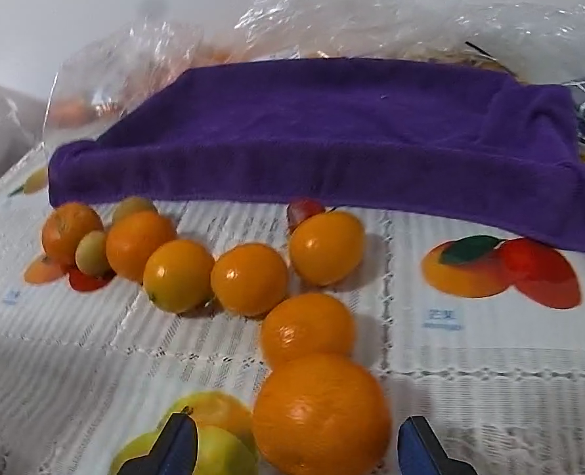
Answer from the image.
how far away is the point at (190, 384) from the camera in this shot
Use millimetres.
Approx. 150 millimetres.
Which of the two, the point at (358, 20) or the point at (580, 187), is further from the camera?
The point at (358, 20).
whats closer to the camera the point at (272, 96) or the point at (287, 351)
The point at (287, 351).
Let me know the depth of the point at (301, 105). Use millimetres.
Approx. 363 millimetres.
Tell me how far into the scene the point at (522, 106) sits, measured from the camera. Use millimetres.
Approx. 264 millimetres.
How far does the point at (580, 187) sit from the point at (522, 106)? Use millimetres.
Approx. 114 millimetres.
